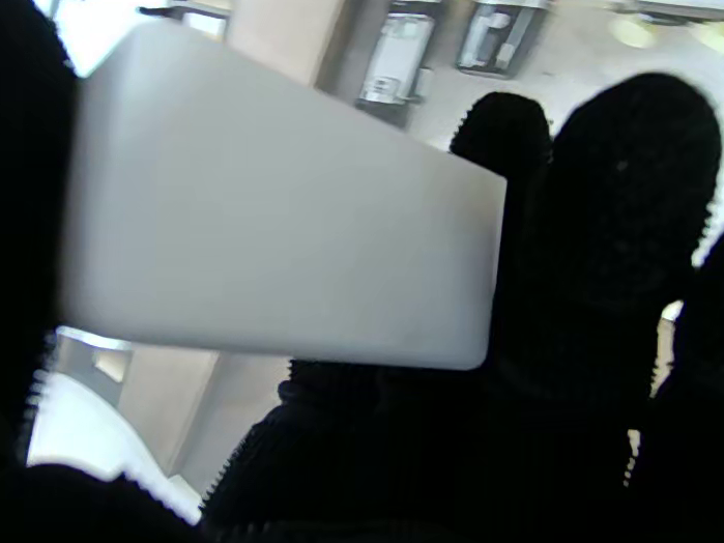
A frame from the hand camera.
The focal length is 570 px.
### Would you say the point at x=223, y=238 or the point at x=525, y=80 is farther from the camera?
point at x=525, y=80

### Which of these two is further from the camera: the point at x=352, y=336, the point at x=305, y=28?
point at x=305, y=28

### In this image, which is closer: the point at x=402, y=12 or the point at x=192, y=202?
point at x=192, y=202

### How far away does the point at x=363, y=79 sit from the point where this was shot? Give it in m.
0.803

